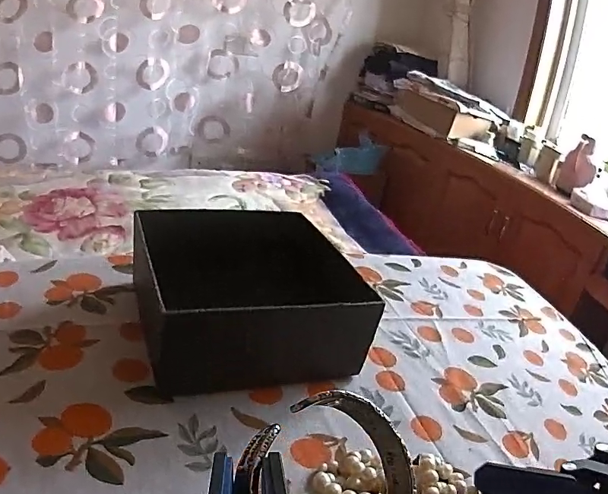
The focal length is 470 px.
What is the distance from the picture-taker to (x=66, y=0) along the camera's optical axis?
1.59 metres

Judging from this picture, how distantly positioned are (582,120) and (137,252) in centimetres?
209.9

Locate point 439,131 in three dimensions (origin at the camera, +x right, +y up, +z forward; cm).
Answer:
(55.4, 49.0, 183.0)

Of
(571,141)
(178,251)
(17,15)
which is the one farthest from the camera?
(571,141)

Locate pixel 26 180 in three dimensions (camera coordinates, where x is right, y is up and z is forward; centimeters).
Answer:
(-77.6, 22.8, 116.6)

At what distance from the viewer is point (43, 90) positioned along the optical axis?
5.619ft

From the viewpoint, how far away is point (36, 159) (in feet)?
5.99

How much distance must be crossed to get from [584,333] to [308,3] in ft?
5.90

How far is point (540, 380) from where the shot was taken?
338 millimetres

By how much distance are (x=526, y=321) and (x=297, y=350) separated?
283 millimetres

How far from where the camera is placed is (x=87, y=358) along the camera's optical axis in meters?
0.25

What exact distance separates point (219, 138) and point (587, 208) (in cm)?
159.5

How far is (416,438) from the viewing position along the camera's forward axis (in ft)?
0.82

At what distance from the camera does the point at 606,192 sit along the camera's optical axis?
4.814 feet

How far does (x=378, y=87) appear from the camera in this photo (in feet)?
7.29

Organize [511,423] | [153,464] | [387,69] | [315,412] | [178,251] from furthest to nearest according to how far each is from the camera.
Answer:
[387,69], [178,251], [511,423], [315,412], [153,464]

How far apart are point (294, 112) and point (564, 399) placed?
2.08 m

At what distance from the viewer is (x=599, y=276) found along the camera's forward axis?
3.922 ft

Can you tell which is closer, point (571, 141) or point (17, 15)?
point (17, 15)

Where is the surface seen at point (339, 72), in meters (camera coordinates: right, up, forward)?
(0.194, 0.893, 2.264)

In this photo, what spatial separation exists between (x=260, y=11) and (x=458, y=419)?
82.12 inches

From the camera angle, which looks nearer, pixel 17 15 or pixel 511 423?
pixel 511 423

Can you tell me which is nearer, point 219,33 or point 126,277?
point 126,277
